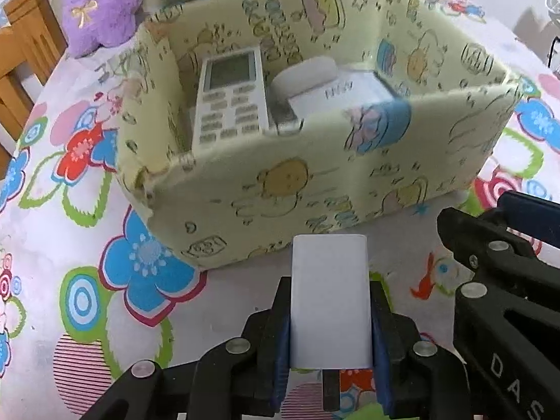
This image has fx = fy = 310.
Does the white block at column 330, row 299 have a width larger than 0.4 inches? yes
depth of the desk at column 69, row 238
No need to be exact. Estimated at 18 centimetres.
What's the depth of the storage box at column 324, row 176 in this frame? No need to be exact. The depth is 13 centimetres.
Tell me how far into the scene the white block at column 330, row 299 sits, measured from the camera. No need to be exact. Close to 10 centimetres.
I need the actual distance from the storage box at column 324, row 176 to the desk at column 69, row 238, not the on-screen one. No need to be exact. About 21 centimetres apart.
